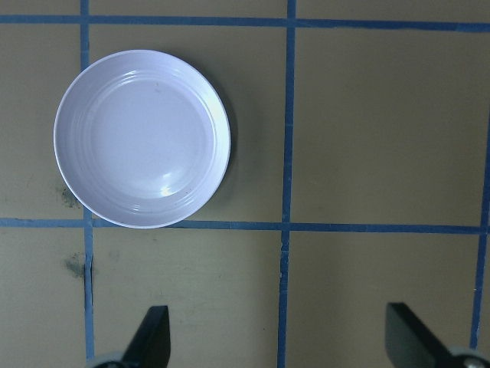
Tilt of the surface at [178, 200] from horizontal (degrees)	28
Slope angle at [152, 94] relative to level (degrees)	4
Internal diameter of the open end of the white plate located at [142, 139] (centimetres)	19
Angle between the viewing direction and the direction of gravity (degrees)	5
